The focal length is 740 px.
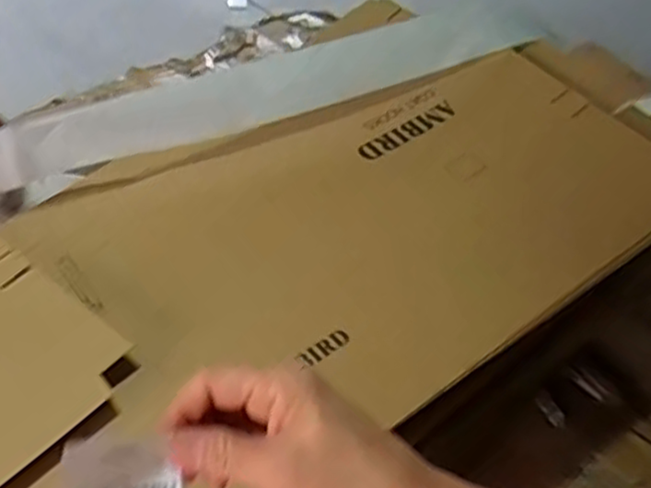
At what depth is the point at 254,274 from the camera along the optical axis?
0.64 metres

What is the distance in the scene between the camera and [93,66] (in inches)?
83.91

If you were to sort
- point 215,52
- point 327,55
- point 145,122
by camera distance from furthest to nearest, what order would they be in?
1. point 215,52
2. point 327,55
3. point 145,122

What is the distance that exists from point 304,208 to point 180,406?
14.22 inches

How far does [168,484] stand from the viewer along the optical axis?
0.33 meters

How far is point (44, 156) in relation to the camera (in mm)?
600

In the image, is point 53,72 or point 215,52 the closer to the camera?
point 215,52

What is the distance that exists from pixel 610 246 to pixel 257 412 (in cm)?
52.4

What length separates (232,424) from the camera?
353mm

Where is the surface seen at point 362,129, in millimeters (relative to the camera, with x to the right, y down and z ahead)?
(35, -113, 733)

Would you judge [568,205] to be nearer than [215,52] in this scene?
Yes

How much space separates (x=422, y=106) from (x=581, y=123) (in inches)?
6.13

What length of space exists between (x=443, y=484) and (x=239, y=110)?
17.50 inches

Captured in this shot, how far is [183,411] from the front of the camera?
0.34m

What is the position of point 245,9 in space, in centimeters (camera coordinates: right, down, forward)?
(-23.9, -69.3, 218.7)

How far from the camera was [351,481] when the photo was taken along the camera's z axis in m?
0.32

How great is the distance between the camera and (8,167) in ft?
1.95

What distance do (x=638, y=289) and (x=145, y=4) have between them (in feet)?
5.90

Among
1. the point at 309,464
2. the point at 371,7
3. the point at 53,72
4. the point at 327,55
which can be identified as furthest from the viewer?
the point at 53,72

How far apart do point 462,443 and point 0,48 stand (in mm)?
1801

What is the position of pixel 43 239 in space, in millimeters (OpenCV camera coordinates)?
(-231, -4, 587)

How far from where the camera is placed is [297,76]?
707 millimetres
